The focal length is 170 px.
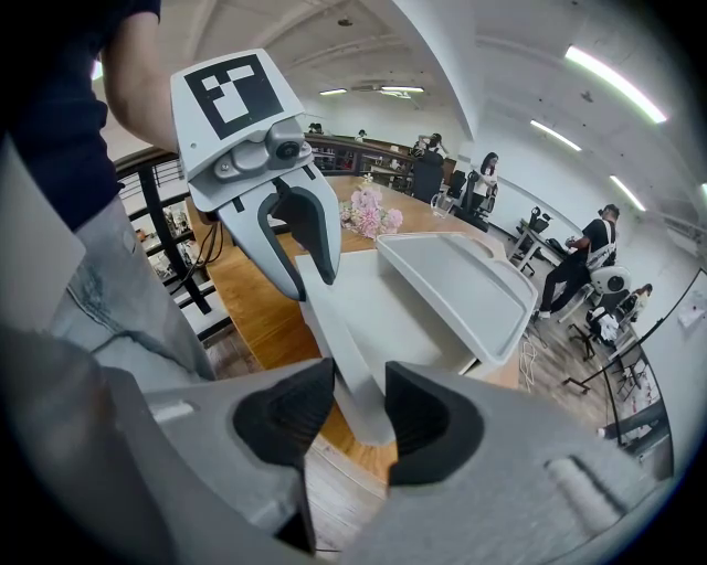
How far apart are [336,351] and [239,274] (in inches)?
8.68

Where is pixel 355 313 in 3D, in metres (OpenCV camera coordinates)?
(-0.003, 0.044, 0.203)

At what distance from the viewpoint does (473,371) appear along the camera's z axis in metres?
0.120

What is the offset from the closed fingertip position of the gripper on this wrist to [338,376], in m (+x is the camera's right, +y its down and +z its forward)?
(-0.007, 0.021, 0.008)

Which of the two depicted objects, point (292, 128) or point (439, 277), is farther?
point (439, 277)

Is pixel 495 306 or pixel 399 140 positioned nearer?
pixel 495 306

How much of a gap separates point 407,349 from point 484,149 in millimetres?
5812

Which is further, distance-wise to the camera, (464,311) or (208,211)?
(464,311)

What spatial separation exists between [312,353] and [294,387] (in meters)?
0.116

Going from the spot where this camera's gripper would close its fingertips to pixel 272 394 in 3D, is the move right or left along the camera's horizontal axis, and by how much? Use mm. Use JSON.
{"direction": "left", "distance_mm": 27}

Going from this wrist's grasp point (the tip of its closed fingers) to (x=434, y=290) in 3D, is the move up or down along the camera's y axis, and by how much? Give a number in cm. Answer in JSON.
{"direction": "up", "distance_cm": 4.1}

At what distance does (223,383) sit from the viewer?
0.053 m

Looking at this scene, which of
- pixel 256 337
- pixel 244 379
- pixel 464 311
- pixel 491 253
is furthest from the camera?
pixel 491 253

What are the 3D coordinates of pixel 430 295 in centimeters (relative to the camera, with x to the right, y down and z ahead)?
(6.9, 1.6, 15.1)

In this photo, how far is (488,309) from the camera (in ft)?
0.515

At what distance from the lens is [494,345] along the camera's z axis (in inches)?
4.68

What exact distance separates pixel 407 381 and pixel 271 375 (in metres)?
0.071

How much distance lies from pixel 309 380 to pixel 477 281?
0.732 feet

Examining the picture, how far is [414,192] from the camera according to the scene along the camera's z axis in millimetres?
1862

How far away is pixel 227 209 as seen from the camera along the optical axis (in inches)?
3.87

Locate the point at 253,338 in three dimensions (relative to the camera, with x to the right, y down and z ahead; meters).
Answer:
(-0.121, 0.070, 0.169)

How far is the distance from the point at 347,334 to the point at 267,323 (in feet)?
0.418

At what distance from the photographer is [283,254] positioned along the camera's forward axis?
12.9 centimetres

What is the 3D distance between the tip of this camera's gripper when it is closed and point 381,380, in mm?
75

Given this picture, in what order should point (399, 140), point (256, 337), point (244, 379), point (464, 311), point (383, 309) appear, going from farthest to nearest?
point (399, 140) → point (383, 309) → point (256, 337) → point (464, 311) → point (244, 379)

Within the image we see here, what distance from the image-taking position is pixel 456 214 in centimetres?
237.3

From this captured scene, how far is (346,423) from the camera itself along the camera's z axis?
125mm
